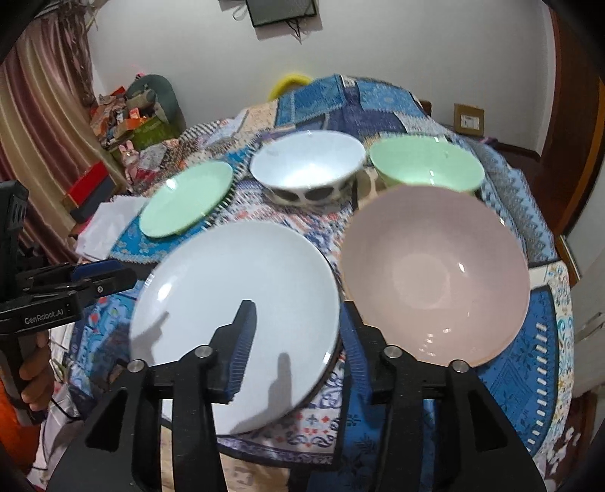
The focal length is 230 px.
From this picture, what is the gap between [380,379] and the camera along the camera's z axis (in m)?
0.066

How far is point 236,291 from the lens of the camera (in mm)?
208

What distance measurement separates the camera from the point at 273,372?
148mm

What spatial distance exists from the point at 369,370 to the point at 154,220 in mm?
396

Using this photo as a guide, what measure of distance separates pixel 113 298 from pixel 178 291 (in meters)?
0.157

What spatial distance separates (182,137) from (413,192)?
3.790 feet

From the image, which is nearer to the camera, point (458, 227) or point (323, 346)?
point (323, 346)

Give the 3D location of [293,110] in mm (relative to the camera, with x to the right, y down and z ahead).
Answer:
(-10, -483, 700)

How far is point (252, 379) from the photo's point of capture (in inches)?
5.88

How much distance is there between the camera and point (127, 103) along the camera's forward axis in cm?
117.6

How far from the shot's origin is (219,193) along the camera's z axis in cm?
34.1

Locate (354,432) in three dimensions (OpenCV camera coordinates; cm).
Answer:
(4.0, 12.3, 12.0)

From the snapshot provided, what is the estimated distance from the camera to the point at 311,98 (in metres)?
0.668

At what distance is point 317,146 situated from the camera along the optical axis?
31.7 centimetres

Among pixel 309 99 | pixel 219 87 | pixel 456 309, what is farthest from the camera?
pixel 219 87

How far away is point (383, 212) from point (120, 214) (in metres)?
0.886

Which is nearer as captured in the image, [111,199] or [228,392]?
[228,392]

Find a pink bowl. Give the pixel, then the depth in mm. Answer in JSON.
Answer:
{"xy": [434, 280], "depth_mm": 181}
